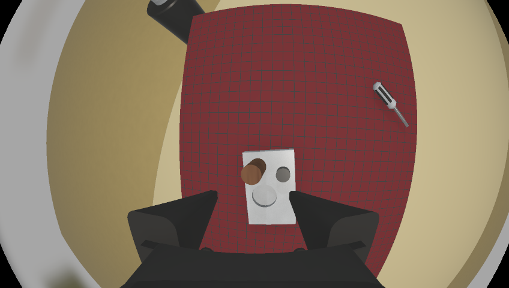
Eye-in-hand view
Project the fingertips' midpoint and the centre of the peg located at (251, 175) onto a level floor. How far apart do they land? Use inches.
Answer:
0.6
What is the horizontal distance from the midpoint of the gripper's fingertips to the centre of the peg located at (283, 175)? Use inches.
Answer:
1.0
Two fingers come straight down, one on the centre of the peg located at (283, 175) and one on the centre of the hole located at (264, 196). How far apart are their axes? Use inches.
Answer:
1.5
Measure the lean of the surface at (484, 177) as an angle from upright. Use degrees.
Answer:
90
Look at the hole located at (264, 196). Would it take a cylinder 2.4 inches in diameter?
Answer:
nope
